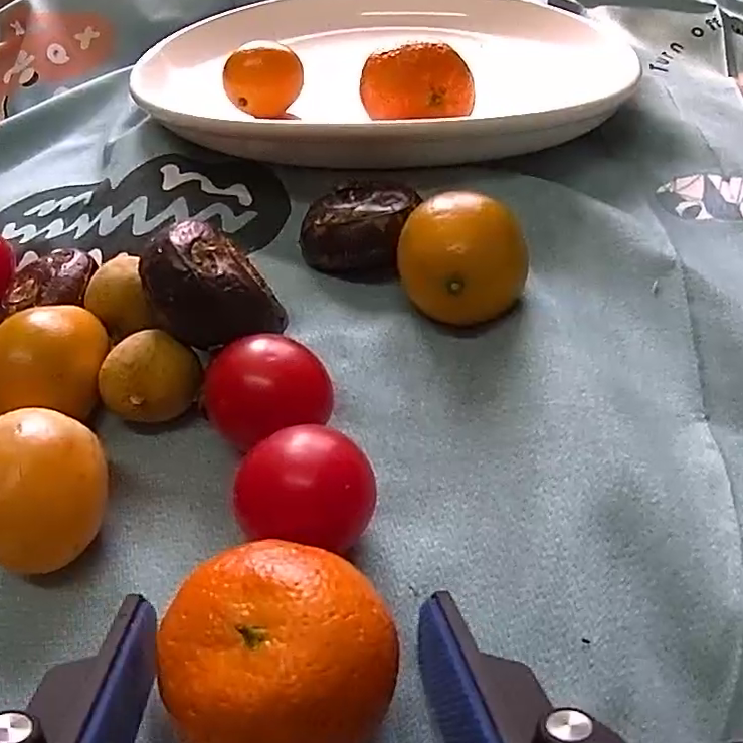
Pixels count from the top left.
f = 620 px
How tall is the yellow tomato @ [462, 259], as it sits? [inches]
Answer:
1.1
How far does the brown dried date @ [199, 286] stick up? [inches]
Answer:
1.3
